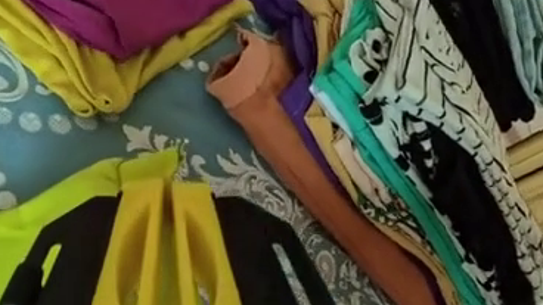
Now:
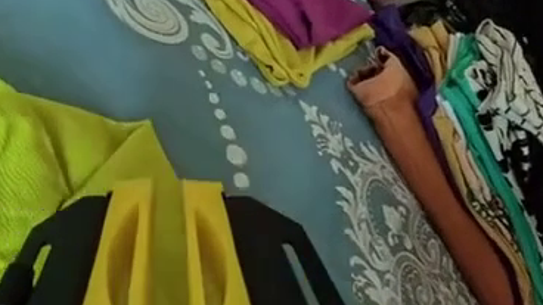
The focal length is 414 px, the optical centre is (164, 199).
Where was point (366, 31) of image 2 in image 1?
[240, 7]
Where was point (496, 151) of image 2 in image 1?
[390, 146]
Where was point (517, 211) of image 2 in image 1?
[425, 211]
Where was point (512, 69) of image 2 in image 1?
[411, 39]
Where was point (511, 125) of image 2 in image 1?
[406, 116]
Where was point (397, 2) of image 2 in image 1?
out of view
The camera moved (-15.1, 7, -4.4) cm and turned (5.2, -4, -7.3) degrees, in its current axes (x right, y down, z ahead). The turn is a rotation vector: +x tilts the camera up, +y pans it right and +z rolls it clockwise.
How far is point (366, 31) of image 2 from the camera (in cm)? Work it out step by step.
Match in image 1: (240, 7)
Lens distortion: too large to triangulate
Depth by eye ≈ 57.7 cm
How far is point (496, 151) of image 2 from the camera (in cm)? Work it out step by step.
Match in image 1: (390, 146)
Lens distortion: too large to triangulate
Depth by eye ≈ 40.7 cm
